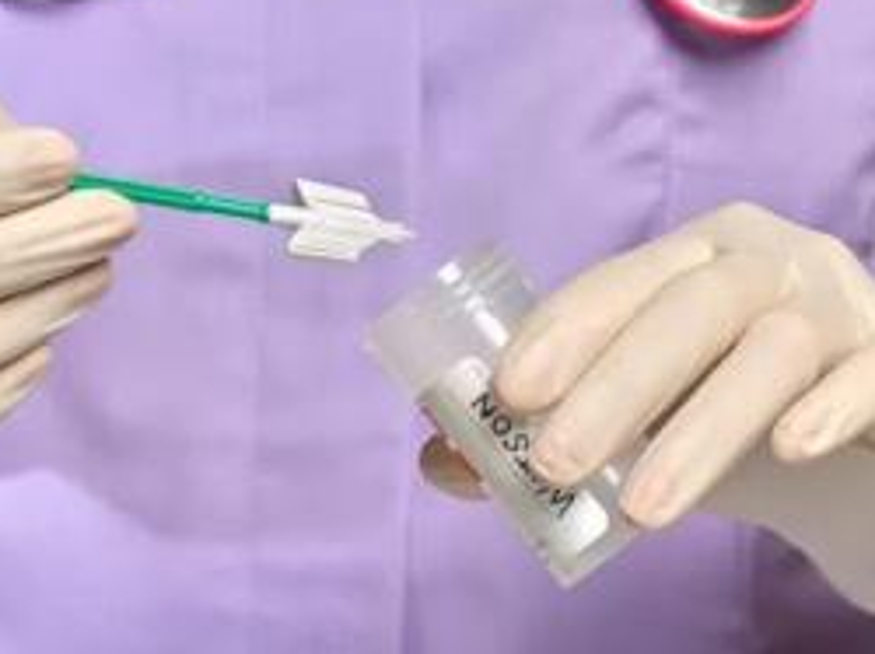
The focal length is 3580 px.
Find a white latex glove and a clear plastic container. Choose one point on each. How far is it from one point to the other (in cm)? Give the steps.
White latex glove: at (771, 403), depth ~ 76.0 cm
Clear plastic container: at (474, 417), depth ~ 77.2 cm
Gap in the image plane ~ 6.3 cm
Depth gap = 77.2 - 76.0 = 1.2 cm
Distance = sqrt(gap in the image plane**2 + depth gap**2) = sqrt(6.3**2 + 1.2**2) = 6.4 cm
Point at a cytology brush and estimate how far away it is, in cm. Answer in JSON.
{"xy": [313, 208], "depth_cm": 76.9}
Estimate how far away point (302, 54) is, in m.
0.86
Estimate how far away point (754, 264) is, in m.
0.79
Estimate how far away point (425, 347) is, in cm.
77.6
